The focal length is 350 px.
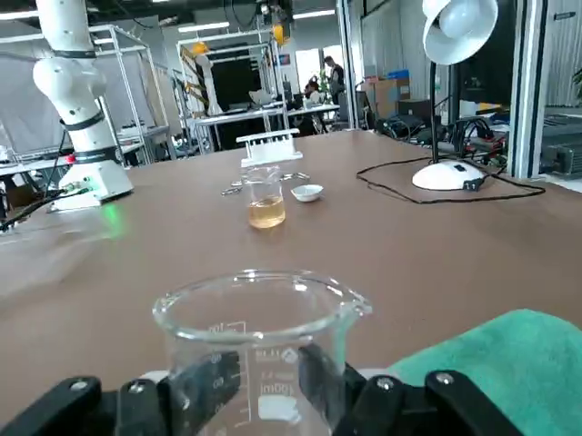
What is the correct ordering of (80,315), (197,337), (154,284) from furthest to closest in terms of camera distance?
1. (154,284)
2. (80,315)
3. (197,337)

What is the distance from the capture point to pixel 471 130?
99.6 centimetres

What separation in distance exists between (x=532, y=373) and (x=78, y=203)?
1107 millimetres

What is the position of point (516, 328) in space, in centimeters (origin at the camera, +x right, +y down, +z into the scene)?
(18.6, 9.0, 28.9)

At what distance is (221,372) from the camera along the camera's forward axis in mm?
109

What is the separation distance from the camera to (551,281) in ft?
1.226

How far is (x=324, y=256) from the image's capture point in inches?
19.90

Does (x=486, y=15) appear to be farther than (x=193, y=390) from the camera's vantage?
Yes

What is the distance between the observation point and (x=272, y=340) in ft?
0.355

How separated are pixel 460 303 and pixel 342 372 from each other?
0.951 ft

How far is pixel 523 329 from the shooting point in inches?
11.24

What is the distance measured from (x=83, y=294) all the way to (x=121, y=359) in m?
0.194

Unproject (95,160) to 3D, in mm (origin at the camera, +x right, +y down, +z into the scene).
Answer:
(-571, -172, 1014)

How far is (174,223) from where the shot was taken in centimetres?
74.8

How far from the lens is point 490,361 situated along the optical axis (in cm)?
26.4

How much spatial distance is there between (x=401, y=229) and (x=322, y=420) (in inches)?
18.64

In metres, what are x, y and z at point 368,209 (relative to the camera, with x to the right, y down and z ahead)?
(0.144, -0.019, 0.663)

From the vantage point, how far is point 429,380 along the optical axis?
0.349 feet

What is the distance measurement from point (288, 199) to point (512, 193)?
1.439 ft

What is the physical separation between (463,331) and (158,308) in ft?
0.949

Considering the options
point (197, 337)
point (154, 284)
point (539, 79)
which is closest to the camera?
point (197, 337)

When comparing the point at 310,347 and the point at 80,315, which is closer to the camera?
the point at 310,347

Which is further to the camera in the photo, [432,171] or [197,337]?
[432,171]
